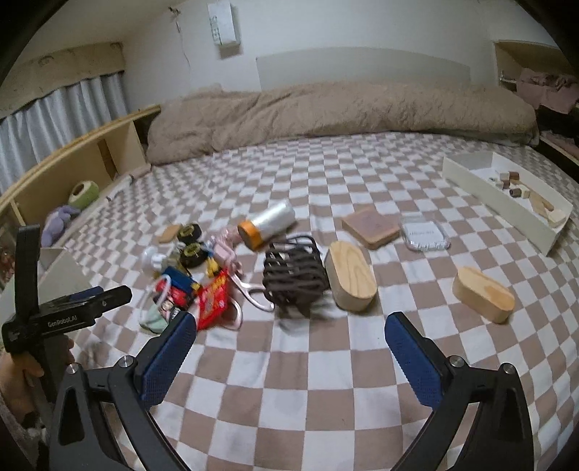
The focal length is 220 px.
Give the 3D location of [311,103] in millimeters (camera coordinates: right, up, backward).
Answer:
(80, 573, -738)

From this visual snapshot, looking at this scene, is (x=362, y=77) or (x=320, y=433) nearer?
(x=320, y=433)

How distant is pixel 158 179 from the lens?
27.85 inches

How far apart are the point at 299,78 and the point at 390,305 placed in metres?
1.10

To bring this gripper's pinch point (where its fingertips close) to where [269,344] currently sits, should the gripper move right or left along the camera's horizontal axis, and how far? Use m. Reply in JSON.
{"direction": "left", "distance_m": 0.023}

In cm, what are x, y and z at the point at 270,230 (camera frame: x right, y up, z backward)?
(-3.0, 2.8, -32.6)

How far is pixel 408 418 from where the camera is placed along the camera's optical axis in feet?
0.40

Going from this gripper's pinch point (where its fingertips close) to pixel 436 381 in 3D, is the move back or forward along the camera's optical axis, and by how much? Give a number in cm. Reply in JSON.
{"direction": "back", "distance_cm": 7.3}

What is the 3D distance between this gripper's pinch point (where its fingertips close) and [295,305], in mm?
114

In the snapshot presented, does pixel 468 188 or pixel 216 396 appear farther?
pixel 468 188

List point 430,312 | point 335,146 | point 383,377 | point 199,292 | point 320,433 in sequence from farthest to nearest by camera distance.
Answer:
point 335,146, point 199,292, point 430,312, point 383,377, point 320,433

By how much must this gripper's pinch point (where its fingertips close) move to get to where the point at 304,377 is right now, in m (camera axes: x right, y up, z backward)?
(0.010, -0.076, -0.046)

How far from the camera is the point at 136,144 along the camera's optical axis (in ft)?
2.63

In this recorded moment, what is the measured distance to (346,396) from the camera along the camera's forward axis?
154 millimetres

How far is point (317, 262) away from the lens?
23.2cm

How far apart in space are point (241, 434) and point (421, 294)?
22.9 cm

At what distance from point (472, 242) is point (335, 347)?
0.26m

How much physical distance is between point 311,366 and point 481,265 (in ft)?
0.84

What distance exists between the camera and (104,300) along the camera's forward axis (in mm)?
149

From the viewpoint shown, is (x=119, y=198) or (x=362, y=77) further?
(x=362, y=77)

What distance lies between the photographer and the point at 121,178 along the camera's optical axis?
2.700 ft

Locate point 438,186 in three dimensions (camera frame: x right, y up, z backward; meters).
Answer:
(0.310, 0.133, -0.385)

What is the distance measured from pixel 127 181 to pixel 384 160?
951 millimetres

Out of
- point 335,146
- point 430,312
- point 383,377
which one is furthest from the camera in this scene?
point 335,146

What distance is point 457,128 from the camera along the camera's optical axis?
581mm

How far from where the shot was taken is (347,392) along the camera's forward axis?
0.512ft

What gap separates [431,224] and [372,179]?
183 millimetres
